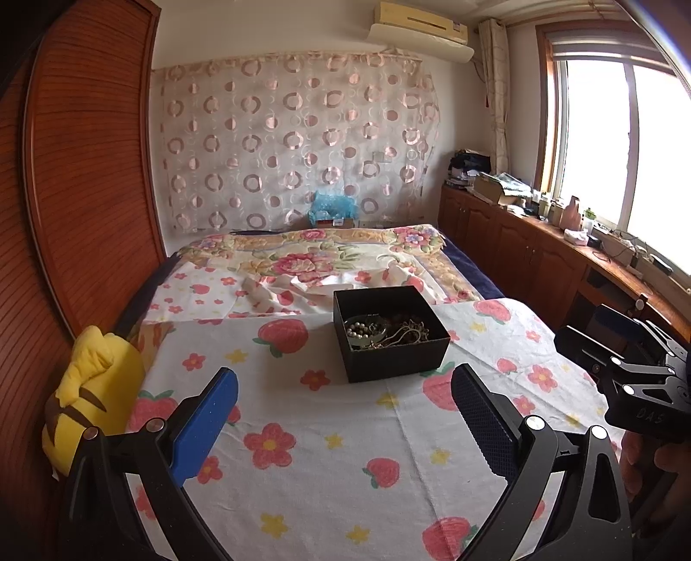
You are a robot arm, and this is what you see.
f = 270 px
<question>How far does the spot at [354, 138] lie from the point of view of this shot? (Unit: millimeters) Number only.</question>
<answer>1819</answer>
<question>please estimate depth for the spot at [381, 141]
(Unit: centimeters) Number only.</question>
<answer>184.6</answer>
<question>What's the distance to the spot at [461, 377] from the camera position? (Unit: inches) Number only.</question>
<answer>3.9</answer>
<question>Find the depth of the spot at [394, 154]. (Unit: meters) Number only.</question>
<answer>1.907</answer>
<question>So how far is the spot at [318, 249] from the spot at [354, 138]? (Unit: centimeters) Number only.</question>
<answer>112.7</answer>
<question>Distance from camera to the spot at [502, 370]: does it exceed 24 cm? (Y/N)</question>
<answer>Y</answer>
